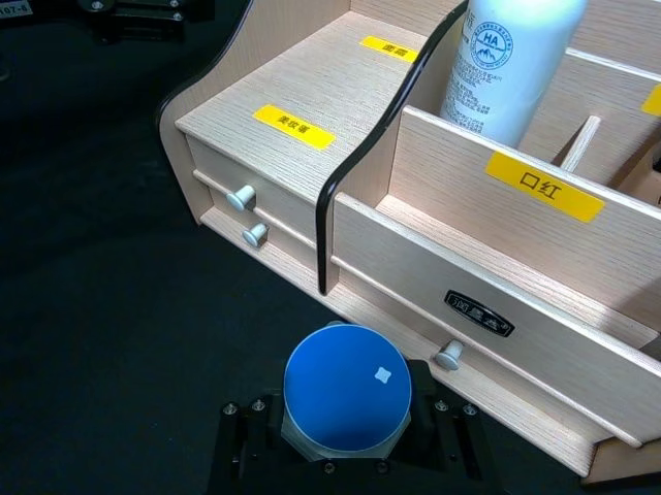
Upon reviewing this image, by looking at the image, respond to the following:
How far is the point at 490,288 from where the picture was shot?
158 millimetres

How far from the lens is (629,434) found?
0.165 meters

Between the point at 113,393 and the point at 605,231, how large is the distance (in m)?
0.256

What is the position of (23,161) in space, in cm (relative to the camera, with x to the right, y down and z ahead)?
(-25.0, -7.1, 33.0)

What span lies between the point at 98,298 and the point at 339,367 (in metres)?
0.179

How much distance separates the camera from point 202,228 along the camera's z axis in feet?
0.939

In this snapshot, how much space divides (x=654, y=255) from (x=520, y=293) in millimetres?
66

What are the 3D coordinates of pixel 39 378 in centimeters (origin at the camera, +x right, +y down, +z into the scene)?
(-16.1, 7.4, 22.5)

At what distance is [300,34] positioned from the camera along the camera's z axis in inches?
10.81

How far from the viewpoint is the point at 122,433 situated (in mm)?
208

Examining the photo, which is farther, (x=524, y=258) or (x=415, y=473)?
(x=524, y=258)

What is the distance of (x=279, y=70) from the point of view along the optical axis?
256 millimetres

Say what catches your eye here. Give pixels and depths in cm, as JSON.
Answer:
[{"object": "small round blue-lidded jar", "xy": [347, 390], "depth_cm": 15.2}]

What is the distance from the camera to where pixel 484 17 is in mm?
158

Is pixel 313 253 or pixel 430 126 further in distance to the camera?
pixel 313 253

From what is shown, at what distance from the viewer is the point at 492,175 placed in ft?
0.623

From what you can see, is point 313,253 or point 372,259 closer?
point 372,259
